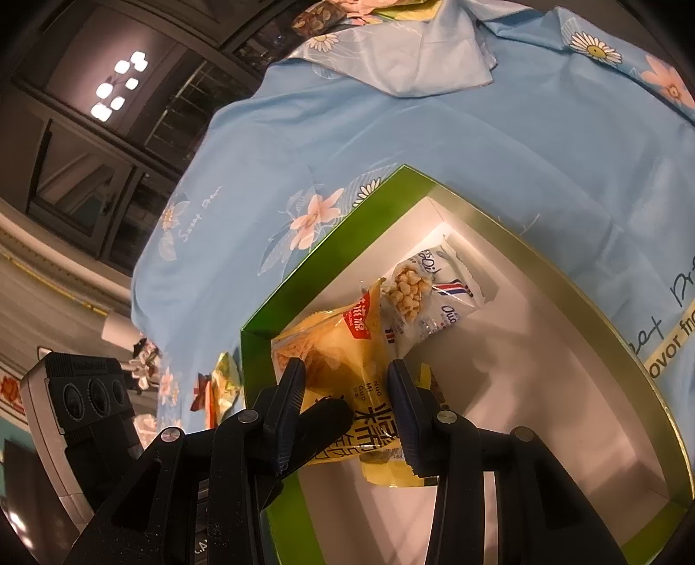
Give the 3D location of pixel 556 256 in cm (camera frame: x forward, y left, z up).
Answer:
(14.4, -14.8, 2.9)

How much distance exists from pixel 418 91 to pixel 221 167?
42.8 cm

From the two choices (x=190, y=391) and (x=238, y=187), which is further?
(x=238, y=187)

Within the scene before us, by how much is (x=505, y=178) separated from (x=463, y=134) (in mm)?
99

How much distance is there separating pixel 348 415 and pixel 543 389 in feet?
0.373

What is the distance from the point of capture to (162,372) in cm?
63.6

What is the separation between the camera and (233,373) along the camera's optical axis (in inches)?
13.19

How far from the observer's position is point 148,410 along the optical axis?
5.448 feet

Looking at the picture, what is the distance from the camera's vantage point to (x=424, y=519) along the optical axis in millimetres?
125

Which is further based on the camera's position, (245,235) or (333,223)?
(245,235)

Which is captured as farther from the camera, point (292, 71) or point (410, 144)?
point (292, 71)

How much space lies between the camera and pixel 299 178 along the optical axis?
1.506 ft

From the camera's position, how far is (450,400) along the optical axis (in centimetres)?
15.6

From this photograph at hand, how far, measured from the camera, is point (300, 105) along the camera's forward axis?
1.346 ft

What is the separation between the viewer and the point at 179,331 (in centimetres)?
64.7

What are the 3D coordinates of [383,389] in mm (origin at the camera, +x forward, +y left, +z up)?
(111, -16, -40)

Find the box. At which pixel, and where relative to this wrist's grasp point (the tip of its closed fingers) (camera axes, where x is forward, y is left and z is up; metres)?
(303,277), offset (0.086, 0.035, 0.052)

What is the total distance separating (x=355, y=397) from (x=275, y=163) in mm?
508
